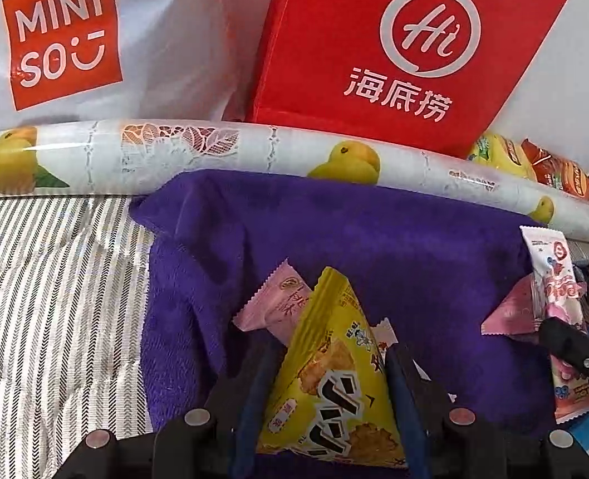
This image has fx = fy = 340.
nearer the camera? the spot at pixel (124, 38) or the spot at pixel (340, 455)
A. the spot at pixel (124, 38)
B. the spot at pixel (340, 455)
B.
Do you think the spot at pixel (214, 109) or the spot at pixel (246, 302) is closer to the camera?
A. the spot at pixel (214, 109)
B. the spot at pixel (246, 302)
B.
So how far away from us is the spot at pixel (568, 113) in this picture?
A. 121.6 cm
B. 69.7 cm
C. 40.0 cm
C.
Can you tell how far the spot at pixel (163, 77) is from the camera?
A. 20.3 cm
B. 10.0 cm
A.
Please verify whether the lens is less than 17 cm from the spot at pixel (270, 367).
A. Yes
B. No
A.
how far is it the spot at pixel (568, 113) to the spot at pixel (124, 38)
A. 87.8 cm
B. 128.0 cm
C. 60.3 cm
D. 41.4 cm
C.
